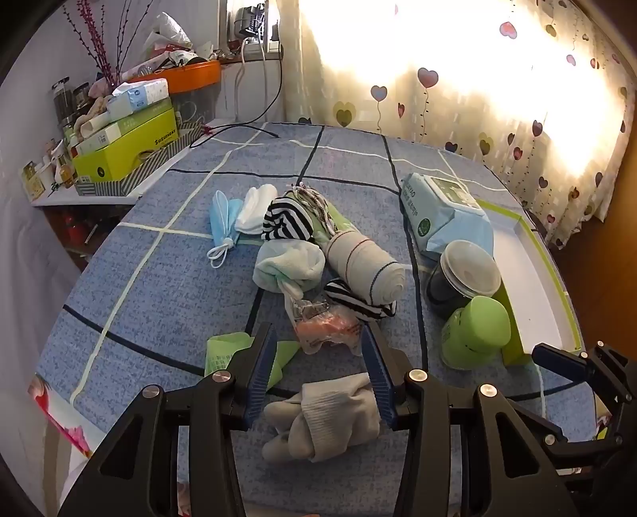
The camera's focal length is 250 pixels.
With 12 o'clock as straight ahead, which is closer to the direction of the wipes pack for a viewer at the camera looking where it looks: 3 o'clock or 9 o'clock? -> 3 o'clock.
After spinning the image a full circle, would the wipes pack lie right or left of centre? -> Right.
